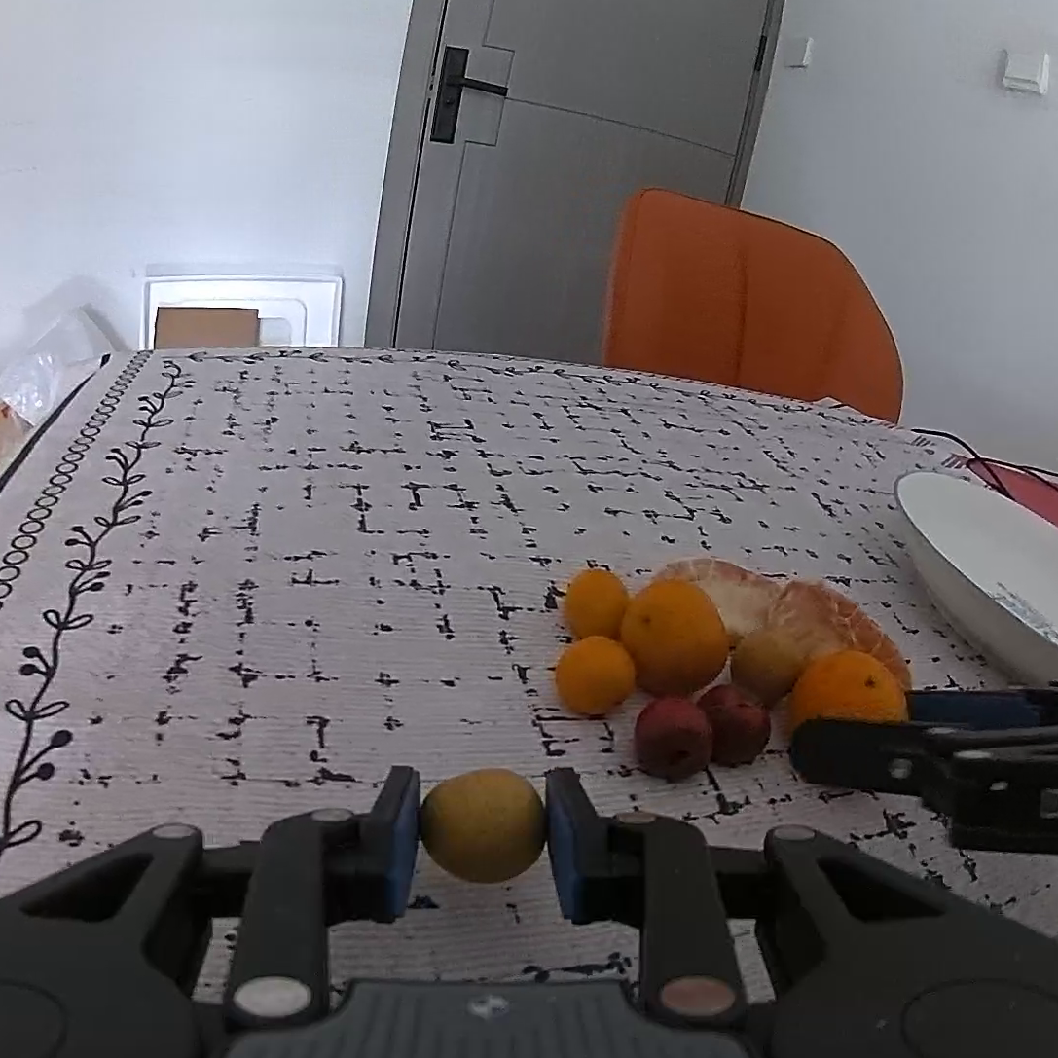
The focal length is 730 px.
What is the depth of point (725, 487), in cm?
36.2
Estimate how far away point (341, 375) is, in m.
0.41
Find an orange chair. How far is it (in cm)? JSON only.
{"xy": [747, 306], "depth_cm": 75.0}
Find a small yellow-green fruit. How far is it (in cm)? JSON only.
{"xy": [482, 823], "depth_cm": 12.8}
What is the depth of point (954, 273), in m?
0.93
